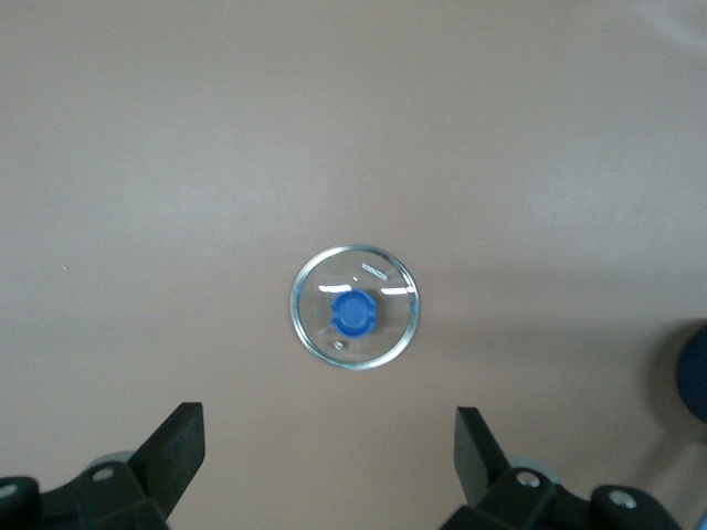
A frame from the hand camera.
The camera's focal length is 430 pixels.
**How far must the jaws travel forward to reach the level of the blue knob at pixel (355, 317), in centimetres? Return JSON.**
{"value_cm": 36.5}

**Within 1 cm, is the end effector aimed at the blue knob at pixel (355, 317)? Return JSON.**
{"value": false}

